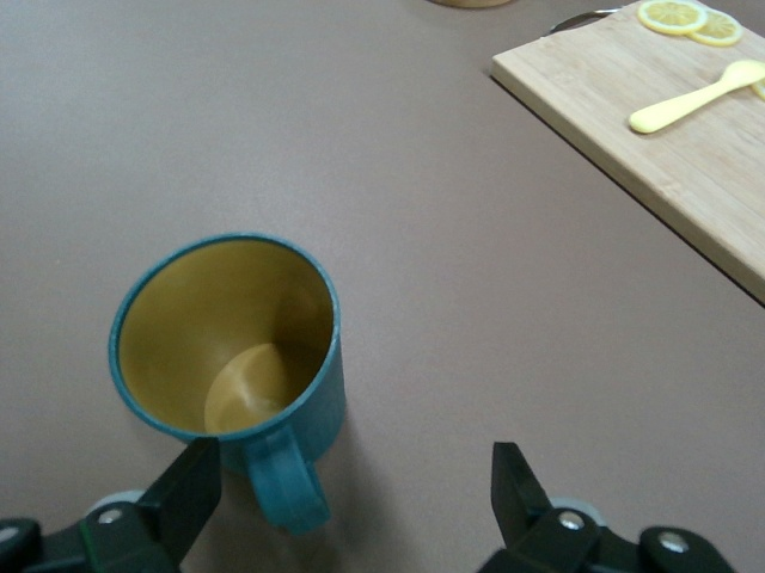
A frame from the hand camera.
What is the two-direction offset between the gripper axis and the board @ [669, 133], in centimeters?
You'd move 22.6 cm right and 16.6 cm up.
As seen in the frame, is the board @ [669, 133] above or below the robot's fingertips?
The board @ [669, 133] appears above the robot's fingertips in the frame.
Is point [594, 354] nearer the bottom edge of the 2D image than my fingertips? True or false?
False.
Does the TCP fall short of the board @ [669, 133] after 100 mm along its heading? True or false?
true
